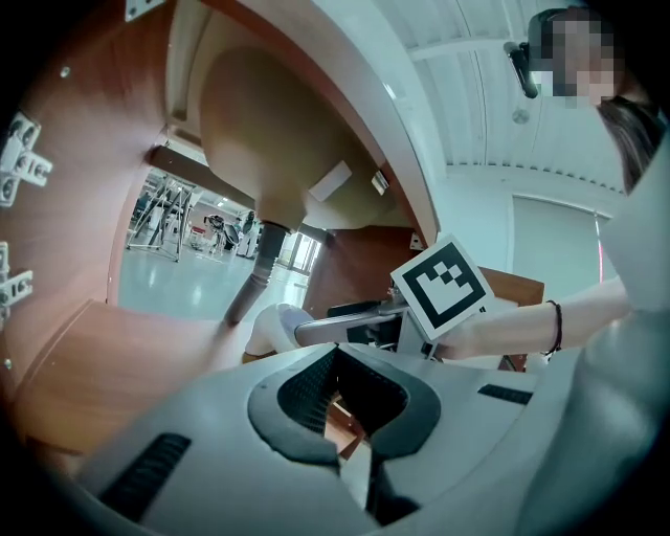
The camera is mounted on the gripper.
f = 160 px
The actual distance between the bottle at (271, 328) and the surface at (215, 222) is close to 296.4 cm.
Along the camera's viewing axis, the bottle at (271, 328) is 19.7 cm out.
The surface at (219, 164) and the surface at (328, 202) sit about 16.7 cm from each other.
